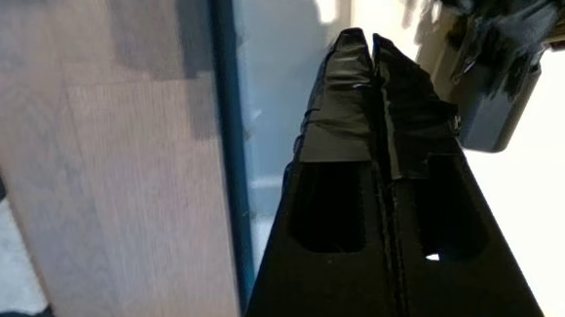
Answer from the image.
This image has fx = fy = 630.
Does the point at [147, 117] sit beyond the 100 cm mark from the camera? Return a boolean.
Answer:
false
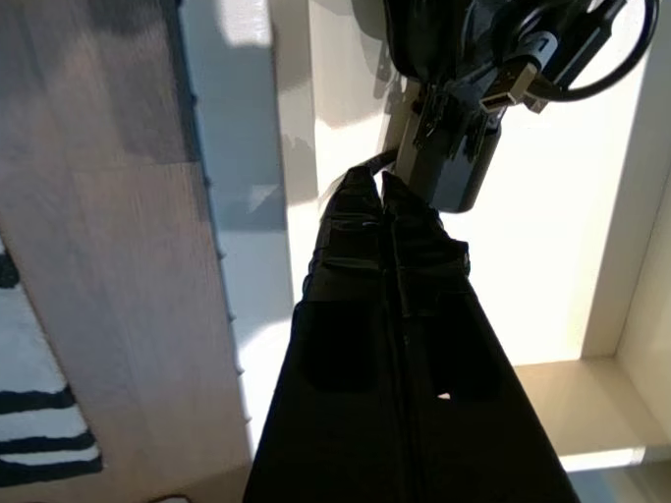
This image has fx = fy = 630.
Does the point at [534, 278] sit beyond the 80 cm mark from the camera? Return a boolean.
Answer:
false
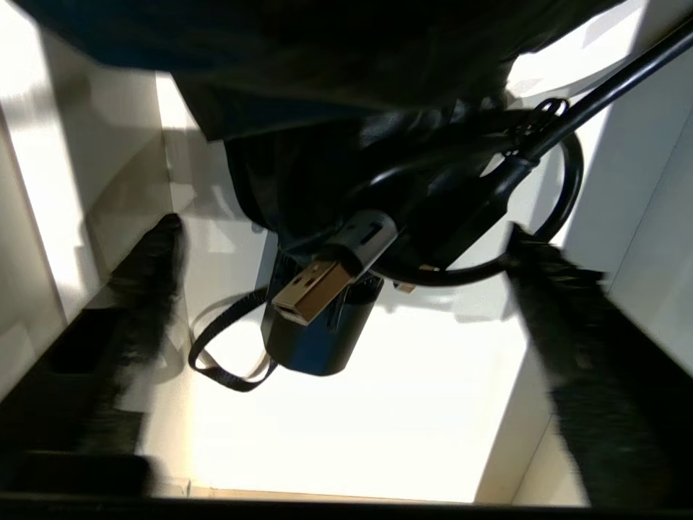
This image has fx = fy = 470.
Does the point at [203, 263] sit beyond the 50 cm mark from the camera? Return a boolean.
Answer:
false
